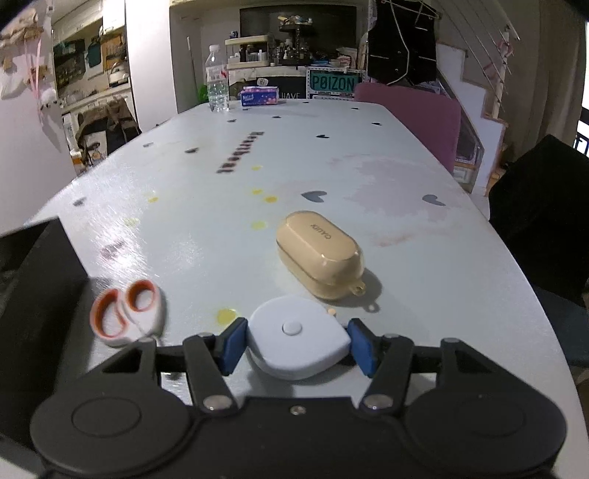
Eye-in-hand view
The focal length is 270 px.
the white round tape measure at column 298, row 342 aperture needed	4.8 centimeters.
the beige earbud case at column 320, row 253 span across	4.8 centimeters.
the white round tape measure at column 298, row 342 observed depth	12.9 centimeters.
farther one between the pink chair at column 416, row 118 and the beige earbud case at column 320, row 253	The pink chair.
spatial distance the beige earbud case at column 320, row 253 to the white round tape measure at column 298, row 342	6.7 centimeters.
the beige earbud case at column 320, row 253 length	8.0 centimeters.
